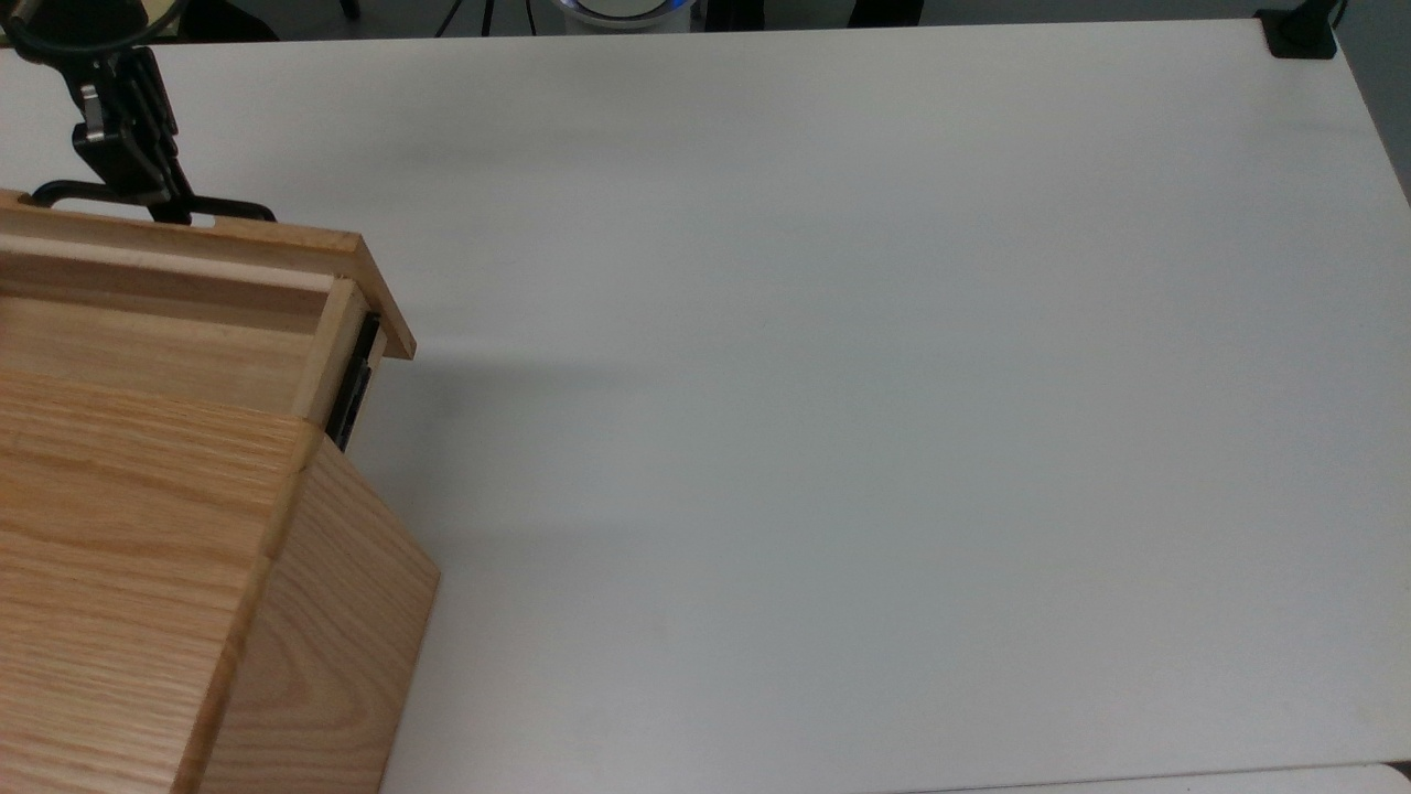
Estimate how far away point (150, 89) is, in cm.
62.5
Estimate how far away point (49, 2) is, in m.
0.54
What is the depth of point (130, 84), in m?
0.59
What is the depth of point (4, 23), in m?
0.55
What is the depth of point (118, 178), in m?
0.61
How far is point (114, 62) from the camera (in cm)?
59.2
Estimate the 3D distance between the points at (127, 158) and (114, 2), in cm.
8.7
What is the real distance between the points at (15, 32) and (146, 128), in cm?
8.1
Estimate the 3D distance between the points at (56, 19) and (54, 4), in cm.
0.8
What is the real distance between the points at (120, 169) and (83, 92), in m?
0.05
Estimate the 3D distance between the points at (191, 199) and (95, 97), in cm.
11.0
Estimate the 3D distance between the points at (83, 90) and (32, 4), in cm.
5.0
